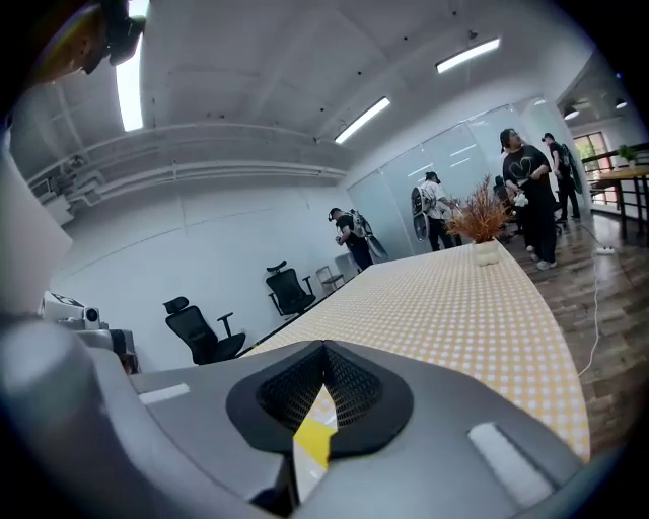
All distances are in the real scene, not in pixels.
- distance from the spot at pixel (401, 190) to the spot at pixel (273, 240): 3.0 m.
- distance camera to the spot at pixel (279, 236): 2.7 m.
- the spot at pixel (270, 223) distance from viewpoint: 2.7 m.
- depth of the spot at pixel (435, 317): 0.3 m.
